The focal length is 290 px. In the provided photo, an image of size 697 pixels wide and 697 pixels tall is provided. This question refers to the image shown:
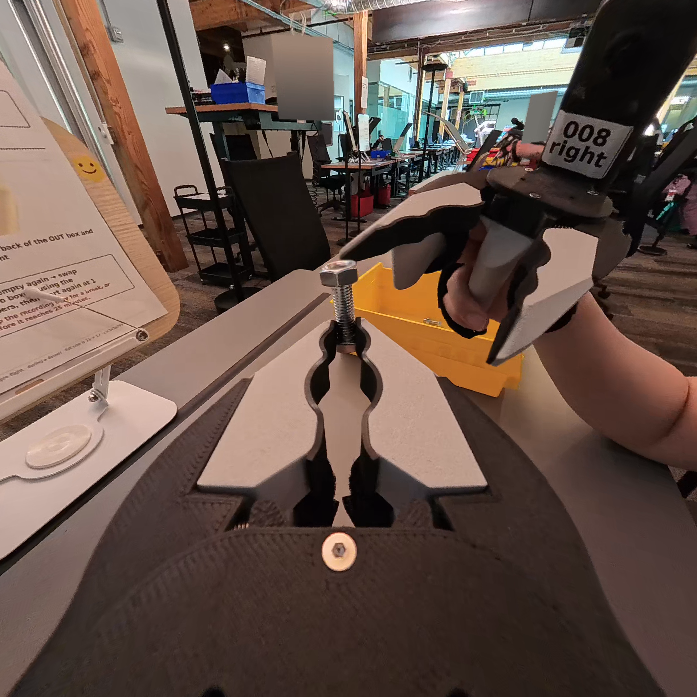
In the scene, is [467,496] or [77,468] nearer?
[467,496]

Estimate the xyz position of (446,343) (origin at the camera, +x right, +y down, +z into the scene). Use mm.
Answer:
(138, -7, 412)

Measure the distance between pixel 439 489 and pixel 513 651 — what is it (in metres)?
0.026

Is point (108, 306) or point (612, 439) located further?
point (612, 439)

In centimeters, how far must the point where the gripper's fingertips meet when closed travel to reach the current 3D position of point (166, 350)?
51.5

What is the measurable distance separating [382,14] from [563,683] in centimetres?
737.2

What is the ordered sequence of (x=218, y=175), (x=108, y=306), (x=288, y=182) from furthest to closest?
(x=218, y=175) → (x=288, y=182) → (x=108, y=306)

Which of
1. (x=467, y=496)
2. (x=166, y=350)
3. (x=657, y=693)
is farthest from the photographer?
(x=166, y=350)

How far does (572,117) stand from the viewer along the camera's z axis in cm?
16.6

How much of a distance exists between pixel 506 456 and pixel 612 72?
20.0 centimetres

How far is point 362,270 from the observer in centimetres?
93.5

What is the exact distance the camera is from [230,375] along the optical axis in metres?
0.480

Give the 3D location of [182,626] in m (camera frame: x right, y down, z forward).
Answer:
(-0.024, 0.040, 0.042)

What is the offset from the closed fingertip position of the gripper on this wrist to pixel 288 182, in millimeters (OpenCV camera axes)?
(-221, -603, 933)

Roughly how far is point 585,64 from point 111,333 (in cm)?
42.2

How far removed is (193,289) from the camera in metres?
2.492

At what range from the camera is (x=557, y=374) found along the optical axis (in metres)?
0.318

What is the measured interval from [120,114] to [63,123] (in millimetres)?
1422

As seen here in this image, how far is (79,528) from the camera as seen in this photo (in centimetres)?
29.2

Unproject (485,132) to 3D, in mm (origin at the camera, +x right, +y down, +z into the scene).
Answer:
(2196, -3459, 4686)

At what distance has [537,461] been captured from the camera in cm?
34.8

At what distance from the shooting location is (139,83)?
3786 mm

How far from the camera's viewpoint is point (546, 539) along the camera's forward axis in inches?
2.17

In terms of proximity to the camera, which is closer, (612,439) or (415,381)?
(415,381)

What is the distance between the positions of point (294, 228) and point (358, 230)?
2.959m

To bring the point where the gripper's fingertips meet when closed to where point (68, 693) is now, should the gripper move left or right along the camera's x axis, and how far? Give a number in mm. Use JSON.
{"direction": "left", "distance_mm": 35}

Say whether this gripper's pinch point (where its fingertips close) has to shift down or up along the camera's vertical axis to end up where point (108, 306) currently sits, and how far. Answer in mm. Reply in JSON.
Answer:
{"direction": "up", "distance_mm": 31}
